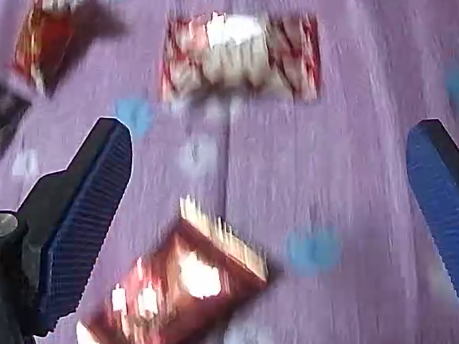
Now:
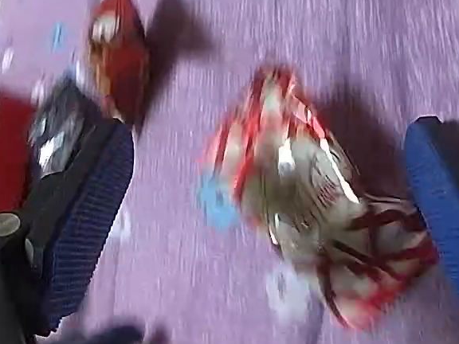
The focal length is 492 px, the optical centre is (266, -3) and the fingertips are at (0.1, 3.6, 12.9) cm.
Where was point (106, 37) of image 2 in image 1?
[56, 7]
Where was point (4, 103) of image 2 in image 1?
out of view
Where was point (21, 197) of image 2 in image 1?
out of view
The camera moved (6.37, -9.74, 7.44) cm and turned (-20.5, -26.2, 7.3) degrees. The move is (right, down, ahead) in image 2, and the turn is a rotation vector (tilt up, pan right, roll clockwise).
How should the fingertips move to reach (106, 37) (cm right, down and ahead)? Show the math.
Match in image 1: (56, 7)
Lens distortion: noticeable, but triangulation still works here
With the camera's turn undone = (56, 7) rotated by (20.5, 26.2, -7.3) degrees = (281, -159)
Shift in y = -159 − 37 = -196 px
Pixels from centre = -159 − (-3) = -156 px
Depth = (focal length × move down − pixels from centre × move ahead) / shift = (492 × (-9.74) − (-156) × 7.44) / (-196) = (-4792.08 − (-1160.64)) / (-196) = -3631.44 / (-196) = 18.5 cm
Right of the camera ≈ -6.3 cm
Down from the camera ≈ 1.6 cm
From the fingertips = (right, down, depth) − fingertips = (-6.3, 1.6, 18.5) − (0.1, 3.6, 12.9) = (-6.4, -2.0, 5.6) cm
Between the fingers? no
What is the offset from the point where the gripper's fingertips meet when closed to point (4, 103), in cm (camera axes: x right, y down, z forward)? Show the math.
Match in image 1: out of view, so can't triangulate
Estimated depth ≈ 27.8 cm
Right of the camera ≈ -16.8 cm
Down from the camera ≈ 6.8 cm
From the fingertips = (right, down, depth) − fingertips = (-16.8, 6.8, 27.8) − (0.1, 3.6, 12.9) = (-16.9, 3.2, 14.9) cm
Between the fingers? no
